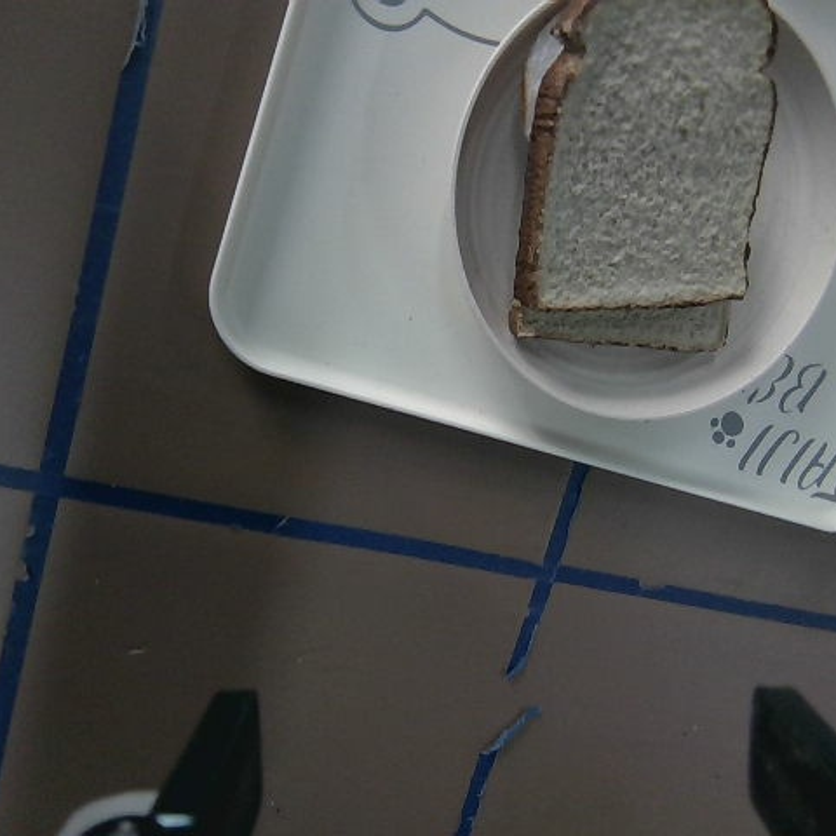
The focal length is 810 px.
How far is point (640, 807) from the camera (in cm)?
46.6
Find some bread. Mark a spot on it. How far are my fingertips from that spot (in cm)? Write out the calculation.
Where the fingertips would meet: pixel (497, 710), depth ≈ 16.0 cm
Bread: pixel (652, 121), depth ≈ 32.4 cm
Ahead = object depth - fingertip depth = 32.4 - 16.0 = 16.4 cm
Right of the fingertips ≈ 7.5 cm
Down from the fingertips ≈ -17.8 cm
Distance = sqrt(ahead^2 + right^2 + down^2) = sqrt(16.4^2 + 7.5^2 + (-17.8)^2) = 25.3 cm
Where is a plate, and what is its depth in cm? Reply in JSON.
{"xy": [613, 382], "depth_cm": 39.2}
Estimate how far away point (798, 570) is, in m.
0.462
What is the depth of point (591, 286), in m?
0.346
